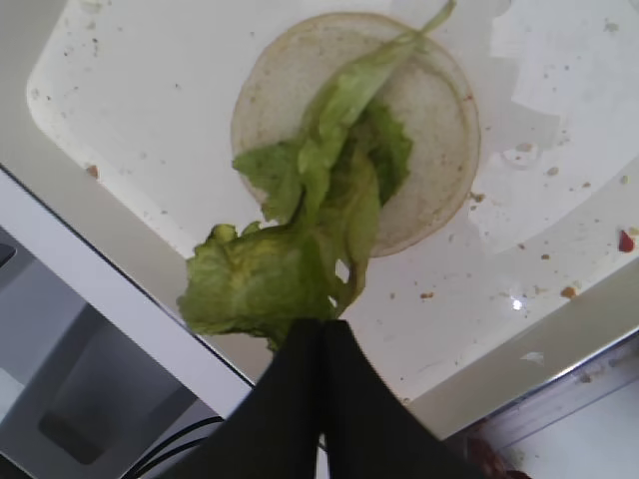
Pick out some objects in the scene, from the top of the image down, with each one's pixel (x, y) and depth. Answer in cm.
- white plastic tray: [144, 93]; 21.0 cm
- round tortilla: [430, 95]; 17.5 cm
- gray plastic part: [98, 401]; 42.4 cm

